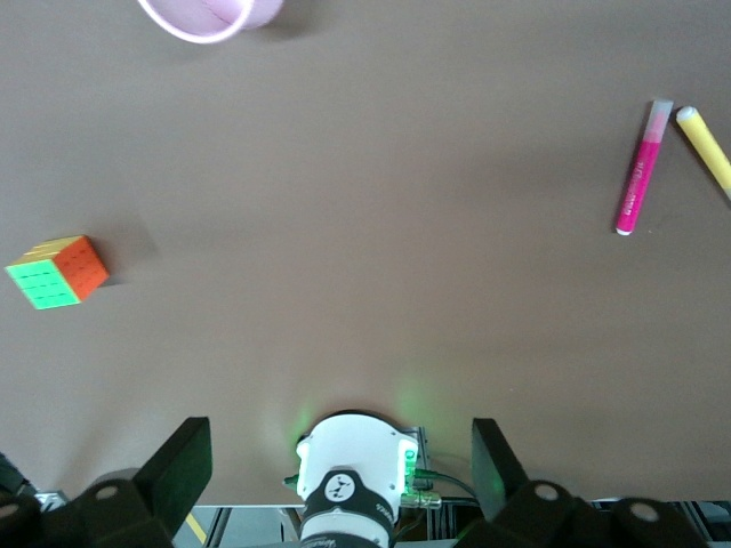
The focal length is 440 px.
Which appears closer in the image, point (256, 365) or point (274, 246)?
point (274, 246)

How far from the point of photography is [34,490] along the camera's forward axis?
84.9 centimetres

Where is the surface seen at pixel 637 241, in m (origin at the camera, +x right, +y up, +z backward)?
(0.289, 0.040, -0.472)

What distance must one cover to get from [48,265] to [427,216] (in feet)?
1.360

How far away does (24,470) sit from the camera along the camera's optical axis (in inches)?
31.81

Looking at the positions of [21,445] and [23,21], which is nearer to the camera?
[23,21]

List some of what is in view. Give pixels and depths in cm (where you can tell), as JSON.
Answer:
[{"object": "colour cube", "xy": [57, 271], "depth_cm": 48.1}, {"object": "pink marker", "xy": [639, 184], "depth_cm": 42.9}, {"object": "light pink cup", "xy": [208, 15]}]

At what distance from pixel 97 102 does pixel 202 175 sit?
118 millimetres

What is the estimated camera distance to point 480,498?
13.9cm

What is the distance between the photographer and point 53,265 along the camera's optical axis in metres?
0.477

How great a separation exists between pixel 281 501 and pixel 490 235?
625 mm

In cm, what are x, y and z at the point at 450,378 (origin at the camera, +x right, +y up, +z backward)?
(11.1, -13.5, -60.2)

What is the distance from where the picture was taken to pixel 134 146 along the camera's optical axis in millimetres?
457

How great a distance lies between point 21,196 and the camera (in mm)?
498

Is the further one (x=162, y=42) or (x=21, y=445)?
(x=21, y=445)

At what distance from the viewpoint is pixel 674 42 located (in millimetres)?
372

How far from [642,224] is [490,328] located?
0.660 ft

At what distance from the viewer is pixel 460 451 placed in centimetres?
68.3
